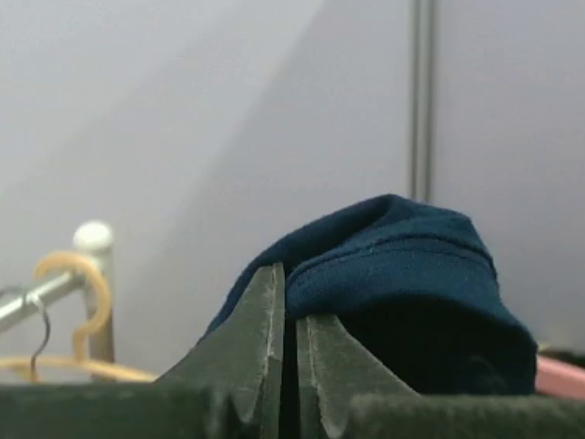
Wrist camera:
> I want to know how far the surface at <409, 140> is from the camera.
around 0.918m
> When you look at this photo, can you tell me which of the two, the surface at <419, 193> or the surface at <444, 319>, is positioned farther away from the camera that took it?
the surface at <419, 193>
> Farther one, the surface at <8, 351> or the surface at <154, 371>?
the surface at <154, 371>
> is the surface at <274, 168> closer than 0.5m to the camera
no
> Tell me how far into the scene the surface at <171, 179> sits, measured from the camera.
around 0.684m
> Let me check the distance from the surface at <171, 179> to the surface at <419, 193>.
around 0.411m
> Determine the distance from the surface at <154, 371> to the surface at <274, 168>.
around 0.286m
